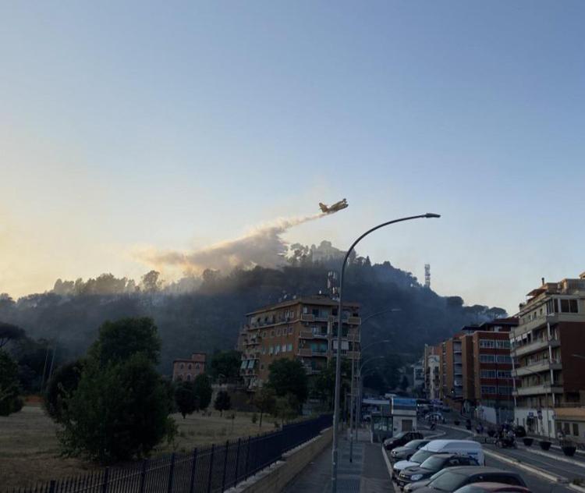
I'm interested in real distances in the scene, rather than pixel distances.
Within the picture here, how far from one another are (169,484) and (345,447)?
35.6 meters

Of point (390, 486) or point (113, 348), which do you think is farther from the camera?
point (113, 348)

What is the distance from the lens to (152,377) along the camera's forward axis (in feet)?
68.8

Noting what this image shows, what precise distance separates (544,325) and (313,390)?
33397 mm

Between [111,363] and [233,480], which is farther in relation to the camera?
[111,363]

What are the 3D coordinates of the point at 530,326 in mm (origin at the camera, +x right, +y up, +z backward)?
(34634, -11620, -78750)

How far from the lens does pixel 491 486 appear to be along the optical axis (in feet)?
40.1

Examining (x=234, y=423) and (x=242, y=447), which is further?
(x=234, y=423)

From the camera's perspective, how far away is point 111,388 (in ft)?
64.9

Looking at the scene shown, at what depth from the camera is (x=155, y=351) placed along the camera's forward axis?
220ft

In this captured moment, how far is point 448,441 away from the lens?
25.1 metres

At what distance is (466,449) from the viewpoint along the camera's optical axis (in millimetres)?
24562

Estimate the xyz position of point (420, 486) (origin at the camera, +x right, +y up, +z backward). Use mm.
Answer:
(3943, -7415, -16750)

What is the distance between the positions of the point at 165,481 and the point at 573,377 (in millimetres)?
70102

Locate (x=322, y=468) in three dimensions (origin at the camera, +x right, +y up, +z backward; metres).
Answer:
(1.51, -11.17, -27.27)

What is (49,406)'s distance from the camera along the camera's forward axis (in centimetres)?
3534

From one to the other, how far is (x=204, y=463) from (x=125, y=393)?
9.71 meters

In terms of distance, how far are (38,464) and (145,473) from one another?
41.7 feet

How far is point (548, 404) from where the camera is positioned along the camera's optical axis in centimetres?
7188

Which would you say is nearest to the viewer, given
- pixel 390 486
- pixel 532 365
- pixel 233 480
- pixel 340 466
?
pixel 233 480

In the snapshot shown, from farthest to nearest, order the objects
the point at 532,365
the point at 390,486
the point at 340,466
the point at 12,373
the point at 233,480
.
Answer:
the point at 532,365, the point at 12,373, the point at 340,466, the point at 390,486, the point at 233,480

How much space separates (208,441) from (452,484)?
710 inches

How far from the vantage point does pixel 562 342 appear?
69312 millimetres
